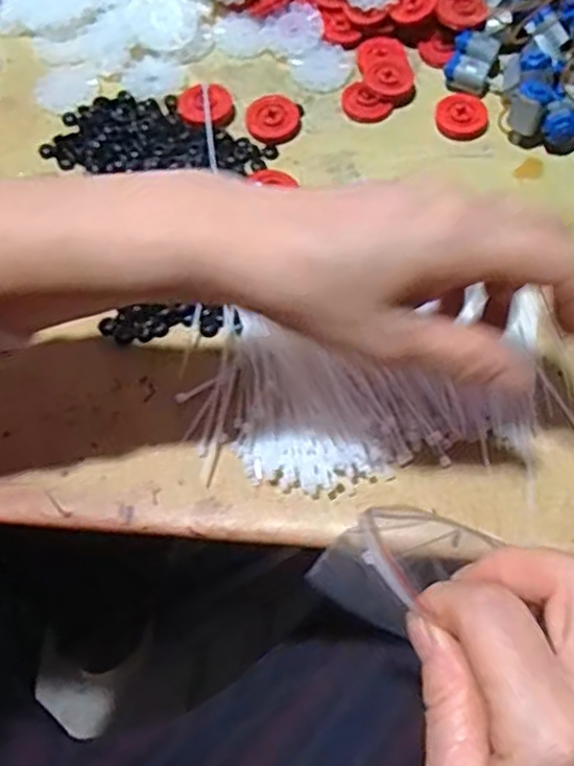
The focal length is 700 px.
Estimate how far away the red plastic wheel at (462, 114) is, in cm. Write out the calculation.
Edges: (434, 117), (489, 117)
Real span ≈ 3.5 cm
Span in the image = 489 − 434 = 55 px
Distance = focal length × real span ÷ span in the image = 700 × 3.5 ÷ 55 = 44.5 cm
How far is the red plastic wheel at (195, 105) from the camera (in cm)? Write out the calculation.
Edges: (176, 104), (234, 104)
Real span ≈ 3.7 cm
Span in the image = 234 − 176 = 58 px
Distance = focal length × real span ÷ span in the image = 700 × 3.7 ÷ 58 = 44.7 cm
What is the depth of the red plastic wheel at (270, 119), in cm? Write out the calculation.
Edges: (244, 119), (301, 119)
Real span ≈ 3.6 cm
Span in the image = 301 − 244 = 57 px
Distance = focal length × real span ÷ span in the image = 700 × 3.6 ÷ 57 = 44.2 cm
